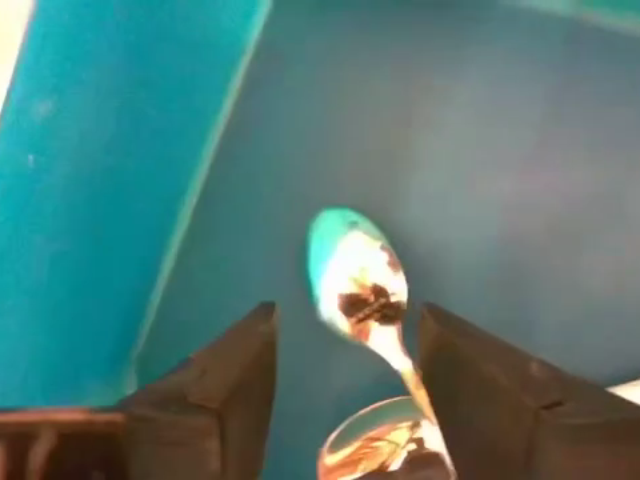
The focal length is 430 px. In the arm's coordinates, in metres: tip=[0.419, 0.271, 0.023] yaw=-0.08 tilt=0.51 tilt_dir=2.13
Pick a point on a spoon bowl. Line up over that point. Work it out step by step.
Spoon bowl: at (358, 275)
Going straight down, the gripper lands at: (356, 315)
Gap right in the image ≈ 0.001 m
Gap up in the image ≈ 0.011 m
Image right, in the arm's axes = (cos(yaw), sin(yaw)) = (cos(-0.08), sin(-0.08)) = (0.997, -0.080)
Image up, in the arm's axes = (-sin(yaw), cos(yaw)) = (0.080, 0.997)
Move = gap right × image right + gap up × image up = 0.001 × (0.997, -0.080) + 0.011 × (0.080, 0.997) = (0.002, 0.011) m
New position = tip + move = (0.419, 0.271) + (0.002, 0.011) = (0.421, 0.282) m
Distance to move = √(0.002² + 0.011²) = 0.011 m
Lined up before moving (within 0.02 m)? 0.011 < 0.02, so yes
